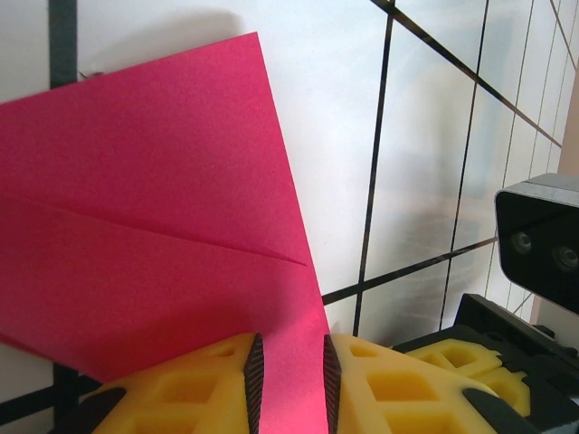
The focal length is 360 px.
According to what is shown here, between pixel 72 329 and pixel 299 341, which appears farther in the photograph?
pixel 299 341

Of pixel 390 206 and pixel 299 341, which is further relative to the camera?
pixel 390 206

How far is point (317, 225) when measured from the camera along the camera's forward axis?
112 millimetres

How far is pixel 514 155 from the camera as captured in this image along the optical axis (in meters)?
0.288

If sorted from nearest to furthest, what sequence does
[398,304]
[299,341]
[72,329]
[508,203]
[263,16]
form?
[72,329] → [263,16] → [299,341] → [508,203] → [398,304]

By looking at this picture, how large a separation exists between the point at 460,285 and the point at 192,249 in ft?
0.692

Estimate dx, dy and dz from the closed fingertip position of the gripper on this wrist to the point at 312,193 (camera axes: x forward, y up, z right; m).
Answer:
(0.013, 0.042, 0.006)

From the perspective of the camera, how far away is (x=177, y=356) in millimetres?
77

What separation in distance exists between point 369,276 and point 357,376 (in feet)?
0.248

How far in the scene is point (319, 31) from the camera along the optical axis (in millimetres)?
98

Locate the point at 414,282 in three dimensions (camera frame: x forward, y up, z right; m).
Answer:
(0.176, -0.031, 0.063)

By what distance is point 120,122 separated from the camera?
0.203 ft

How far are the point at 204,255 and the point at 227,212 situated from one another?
0.43 inches

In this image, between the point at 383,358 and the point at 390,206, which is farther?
the point at 390,206

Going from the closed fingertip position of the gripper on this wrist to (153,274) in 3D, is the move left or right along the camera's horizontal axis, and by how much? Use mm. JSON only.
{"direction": "left", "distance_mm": 28}

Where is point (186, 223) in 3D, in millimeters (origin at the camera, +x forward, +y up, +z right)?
(74, -1, -21)

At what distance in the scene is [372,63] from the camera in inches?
4.70

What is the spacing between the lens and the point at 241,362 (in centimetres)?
7.4

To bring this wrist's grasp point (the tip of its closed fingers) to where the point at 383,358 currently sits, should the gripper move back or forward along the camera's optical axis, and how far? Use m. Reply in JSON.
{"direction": "back", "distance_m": 0.019}

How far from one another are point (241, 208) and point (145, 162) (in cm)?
2.4

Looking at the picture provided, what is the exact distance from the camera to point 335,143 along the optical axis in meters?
0.112

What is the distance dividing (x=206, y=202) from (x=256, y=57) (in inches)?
1.36

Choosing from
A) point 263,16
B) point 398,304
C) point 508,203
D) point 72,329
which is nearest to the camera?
point 72,329

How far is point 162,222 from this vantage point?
0.229ft

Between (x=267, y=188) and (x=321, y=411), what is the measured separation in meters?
0.077

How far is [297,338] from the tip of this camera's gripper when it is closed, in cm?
0.9

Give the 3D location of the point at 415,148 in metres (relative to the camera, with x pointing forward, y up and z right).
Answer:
(0.154, 0.030, 0.055)
